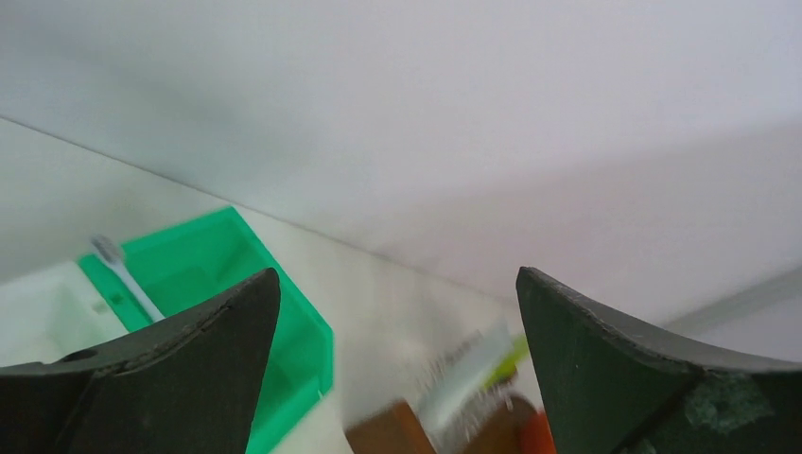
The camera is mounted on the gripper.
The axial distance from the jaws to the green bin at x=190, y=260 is 12cm.
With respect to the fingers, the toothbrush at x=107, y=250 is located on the left.
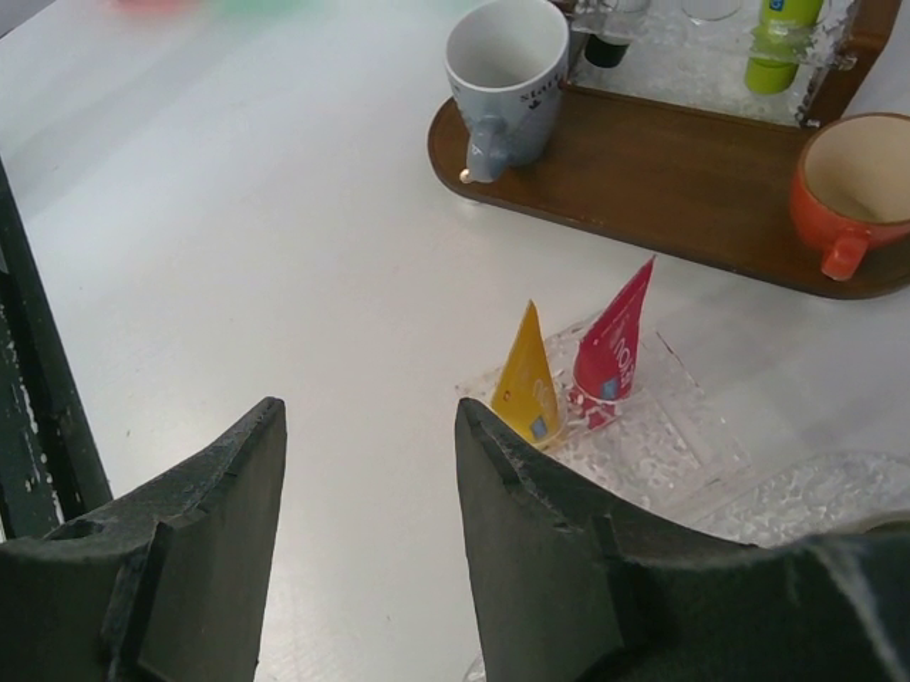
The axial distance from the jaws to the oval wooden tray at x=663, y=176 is 24cm.
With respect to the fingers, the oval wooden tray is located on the right.
